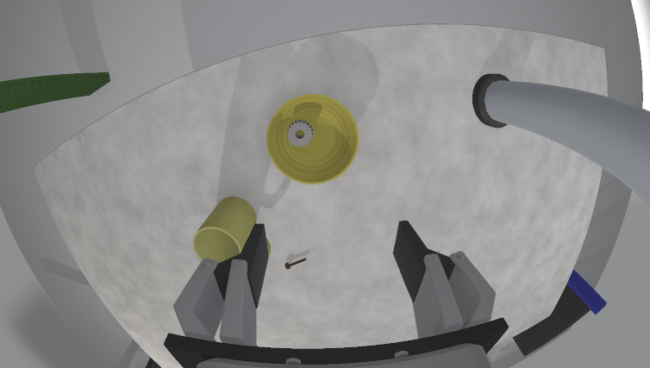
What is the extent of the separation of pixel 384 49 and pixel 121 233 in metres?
0.597

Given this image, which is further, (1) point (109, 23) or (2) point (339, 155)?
(1) point (109, 23)

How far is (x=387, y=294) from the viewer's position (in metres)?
0.469

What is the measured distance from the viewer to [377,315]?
1.618 ft

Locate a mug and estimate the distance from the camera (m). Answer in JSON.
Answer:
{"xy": [230, 221], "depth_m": 0.313}

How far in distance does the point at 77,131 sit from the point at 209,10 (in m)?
1.326

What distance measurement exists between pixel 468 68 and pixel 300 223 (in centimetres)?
37.1

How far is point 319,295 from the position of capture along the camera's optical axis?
46.0 cm

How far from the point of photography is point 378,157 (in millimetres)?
367

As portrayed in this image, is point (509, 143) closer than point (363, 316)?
Yes

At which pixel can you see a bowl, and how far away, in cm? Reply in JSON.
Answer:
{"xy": [324, 146], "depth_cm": 35.4}

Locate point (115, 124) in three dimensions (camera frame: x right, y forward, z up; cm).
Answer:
(-36.5, 32.2, 10.7)

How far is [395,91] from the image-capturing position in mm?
333

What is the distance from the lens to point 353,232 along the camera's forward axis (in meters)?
0.411

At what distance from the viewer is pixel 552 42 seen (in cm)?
29.3

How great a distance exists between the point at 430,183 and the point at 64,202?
80.3 cm

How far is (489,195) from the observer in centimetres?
40.0

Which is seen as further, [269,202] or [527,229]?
[527,229]

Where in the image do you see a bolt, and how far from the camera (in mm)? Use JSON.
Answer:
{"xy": [289, 265], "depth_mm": 421}

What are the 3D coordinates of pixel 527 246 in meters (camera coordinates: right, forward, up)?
(0.494, 0.457, -0.150)

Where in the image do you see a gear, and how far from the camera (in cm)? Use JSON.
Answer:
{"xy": [300, 140], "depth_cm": 32.3}
